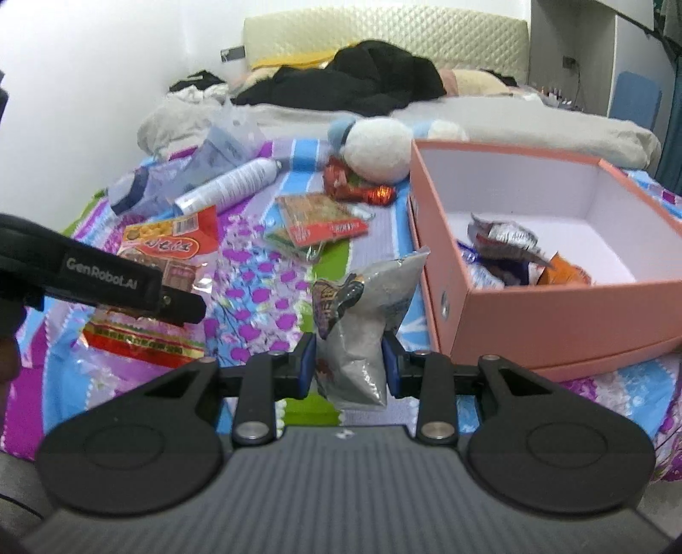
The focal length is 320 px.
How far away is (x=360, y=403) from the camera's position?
0.384 feet

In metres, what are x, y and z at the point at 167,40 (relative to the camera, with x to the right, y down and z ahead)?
(-1.125, -1.404, 1.375)

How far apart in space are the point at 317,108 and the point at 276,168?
286mm

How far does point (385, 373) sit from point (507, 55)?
220.2cm

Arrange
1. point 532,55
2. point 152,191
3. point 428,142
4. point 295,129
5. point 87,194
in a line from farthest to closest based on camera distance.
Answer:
point 532,55 → point 87,194 → point 295,129 → point 152,191 → point 428,142

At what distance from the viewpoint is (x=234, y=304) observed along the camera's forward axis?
13.15 inches

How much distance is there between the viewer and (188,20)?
4.868ft

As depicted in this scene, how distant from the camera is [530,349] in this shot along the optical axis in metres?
0.200

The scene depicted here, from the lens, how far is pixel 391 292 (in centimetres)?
13.1

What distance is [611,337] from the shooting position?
7.55 inches

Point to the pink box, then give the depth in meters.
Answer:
(550, 307), 0.173 meters

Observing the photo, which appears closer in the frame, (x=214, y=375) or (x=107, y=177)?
(x=214, y=375)

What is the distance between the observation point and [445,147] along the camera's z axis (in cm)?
41.2

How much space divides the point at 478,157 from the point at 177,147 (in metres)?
0.790

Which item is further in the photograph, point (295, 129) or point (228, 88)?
point (228, 88)

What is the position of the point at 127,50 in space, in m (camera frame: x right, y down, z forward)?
(-1.143, -1.115, 1.060)

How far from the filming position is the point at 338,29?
4.993 feet

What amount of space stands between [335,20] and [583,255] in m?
1.878
